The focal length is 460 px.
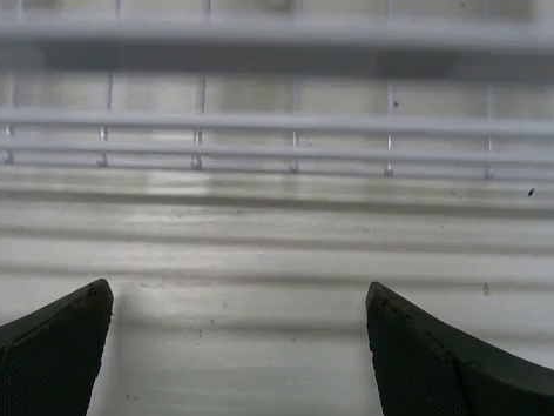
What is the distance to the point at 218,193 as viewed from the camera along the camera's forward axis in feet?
0.535

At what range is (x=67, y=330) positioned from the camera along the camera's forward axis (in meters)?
0.111

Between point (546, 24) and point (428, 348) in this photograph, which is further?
point (546, 24)

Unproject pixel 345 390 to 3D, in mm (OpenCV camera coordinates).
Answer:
(23, 61, 150)

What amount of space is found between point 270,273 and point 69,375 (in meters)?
0.071

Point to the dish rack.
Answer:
(256,38)

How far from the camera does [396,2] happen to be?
0.183m

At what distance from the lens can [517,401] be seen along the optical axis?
63 mm

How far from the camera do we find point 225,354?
15.1 centimetres

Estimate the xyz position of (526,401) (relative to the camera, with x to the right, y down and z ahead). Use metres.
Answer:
(0.034, 0.026, 0.061)

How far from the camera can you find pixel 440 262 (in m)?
0.161

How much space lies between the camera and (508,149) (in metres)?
0.171

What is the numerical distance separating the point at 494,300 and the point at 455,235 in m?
0.025

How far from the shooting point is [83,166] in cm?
16.4

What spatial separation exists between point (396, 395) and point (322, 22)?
0.440 feet

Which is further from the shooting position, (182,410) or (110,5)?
(110,5)

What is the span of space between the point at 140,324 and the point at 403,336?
0.088m

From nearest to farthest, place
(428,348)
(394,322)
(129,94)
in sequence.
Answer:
(428,348), (394,322), (129,94)
